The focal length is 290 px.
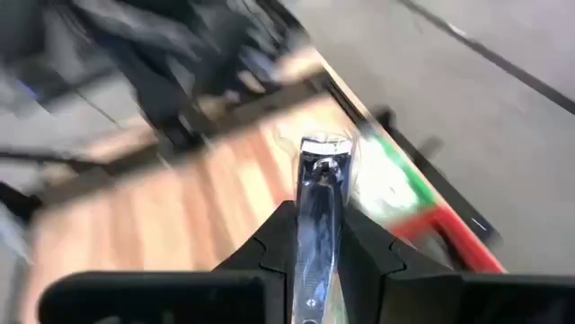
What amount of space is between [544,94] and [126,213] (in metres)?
2.080

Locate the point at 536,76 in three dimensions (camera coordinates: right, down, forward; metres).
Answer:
(1.444, -0.497, 1.668)

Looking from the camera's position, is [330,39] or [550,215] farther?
[330,39]

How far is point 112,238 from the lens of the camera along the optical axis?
22.68 inches

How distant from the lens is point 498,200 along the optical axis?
1315 mm

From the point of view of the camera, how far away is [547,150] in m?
1.404

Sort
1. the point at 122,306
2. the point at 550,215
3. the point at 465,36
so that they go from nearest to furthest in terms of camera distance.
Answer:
the point at 122,306, the point at 550,215, the point at 465,36

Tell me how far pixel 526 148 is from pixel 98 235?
1798 mm

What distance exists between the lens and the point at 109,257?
21.67 inches

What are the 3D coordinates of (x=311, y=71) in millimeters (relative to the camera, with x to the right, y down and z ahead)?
(59, -228, 728)

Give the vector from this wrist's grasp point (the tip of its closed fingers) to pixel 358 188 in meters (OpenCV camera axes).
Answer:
(0.105, 0.023, 0.362)

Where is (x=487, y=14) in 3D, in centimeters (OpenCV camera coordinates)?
(143.7, -106.3, 207.0)

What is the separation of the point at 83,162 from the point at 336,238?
0.784 m

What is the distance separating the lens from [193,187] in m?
0.612

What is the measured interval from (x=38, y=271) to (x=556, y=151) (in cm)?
198.7

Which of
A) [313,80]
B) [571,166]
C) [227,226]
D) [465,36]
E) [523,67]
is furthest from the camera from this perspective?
[465,36]

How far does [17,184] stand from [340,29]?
226.5cm

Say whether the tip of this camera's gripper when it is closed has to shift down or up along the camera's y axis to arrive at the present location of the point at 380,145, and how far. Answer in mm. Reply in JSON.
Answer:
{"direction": "up", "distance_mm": 49}

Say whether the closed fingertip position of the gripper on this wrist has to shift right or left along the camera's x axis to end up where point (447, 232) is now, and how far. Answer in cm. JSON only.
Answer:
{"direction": "right", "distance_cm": 23.1}

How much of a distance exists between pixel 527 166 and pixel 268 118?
1387 mm

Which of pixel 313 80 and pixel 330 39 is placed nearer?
pixel 313 80

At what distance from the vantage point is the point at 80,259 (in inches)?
21.99

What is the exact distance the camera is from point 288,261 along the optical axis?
6.5cm

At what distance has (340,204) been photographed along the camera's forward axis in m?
0.093

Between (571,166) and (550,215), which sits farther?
(571,166)

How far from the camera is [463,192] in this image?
1.367 m

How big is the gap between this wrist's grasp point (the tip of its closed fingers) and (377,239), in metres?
0.038
